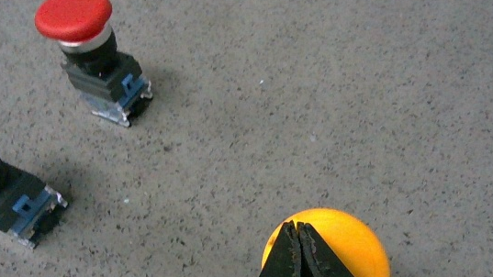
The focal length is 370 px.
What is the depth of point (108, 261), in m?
0.194
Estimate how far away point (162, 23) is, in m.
0.308
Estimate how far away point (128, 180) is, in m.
0.222
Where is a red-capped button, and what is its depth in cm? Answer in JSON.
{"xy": [74, 15], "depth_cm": 18.5}
